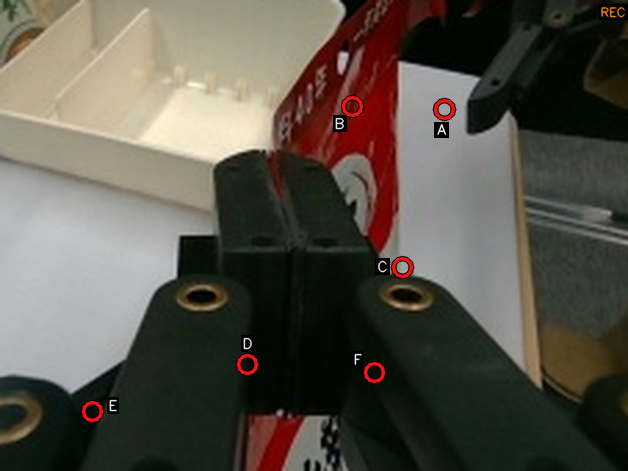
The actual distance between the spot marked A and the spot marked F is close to 0.44 m.
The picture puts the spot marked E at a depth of 0.06 m.
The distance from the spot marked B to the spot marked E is 0.11 m.
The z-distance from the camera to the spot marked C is 0.37 m.
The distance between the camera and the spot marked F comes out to 0.07 m.
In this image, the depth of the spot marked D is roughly 0.07 m.
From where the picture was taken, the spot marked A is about 0.49 m away.
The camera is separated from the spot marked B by 0.16 m.
